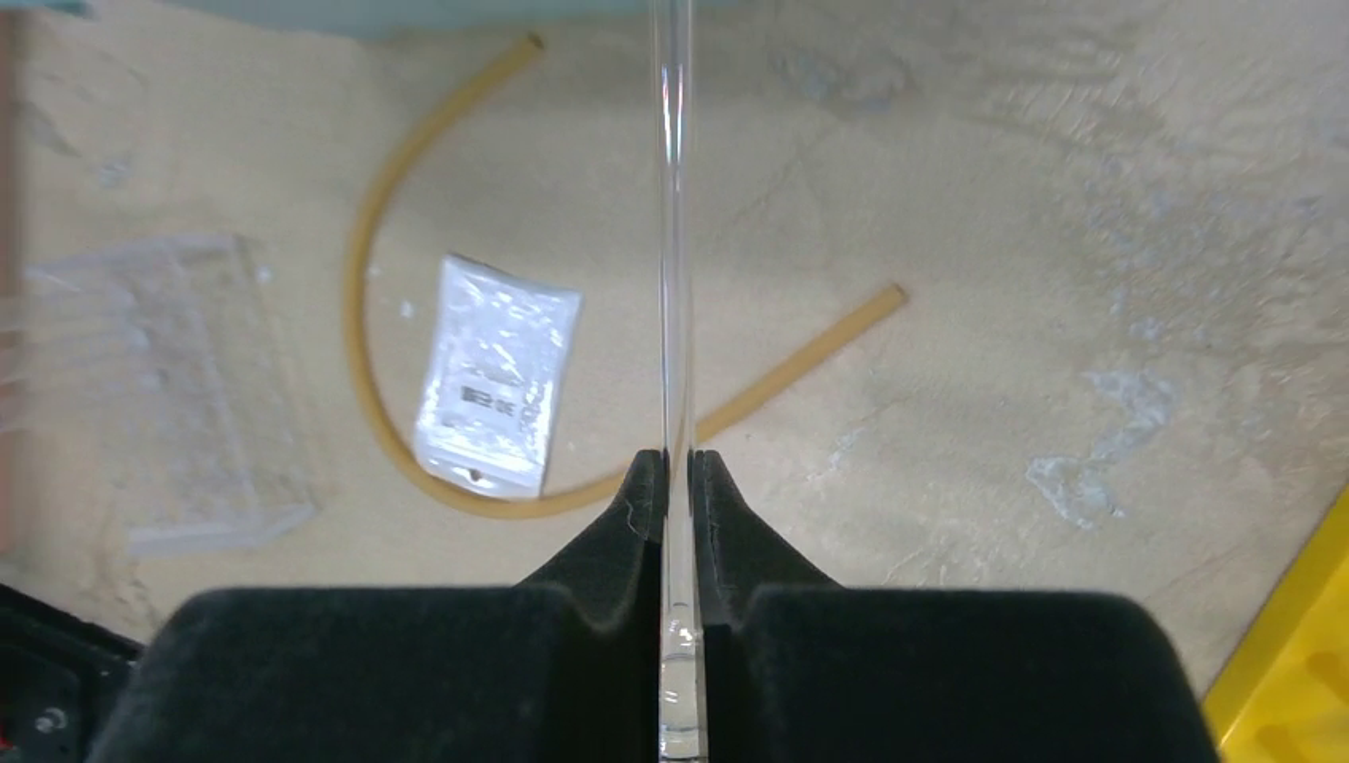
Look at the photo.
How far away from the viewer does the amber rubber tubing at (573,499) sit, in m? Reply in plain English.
The z-distance from the camera to the amber rubber tubing at (573,499) is 0.292 metres.
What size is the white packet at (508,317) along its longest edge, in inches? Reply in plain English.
The maximum extent of the white packet at (508,317) is roughly 3.7 inches.
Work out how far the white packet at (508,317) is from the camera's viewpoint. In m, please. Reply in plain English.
Relative to the camera, the white packet at (508,317) sits at a depth of 0.279 metres.
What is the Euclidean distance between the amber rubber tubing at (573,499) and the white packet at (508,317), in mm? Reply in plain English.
The 3D distance between the amber rubber tubing at (573,499) and the white packet at (508,317) comes to 81 millimetres.
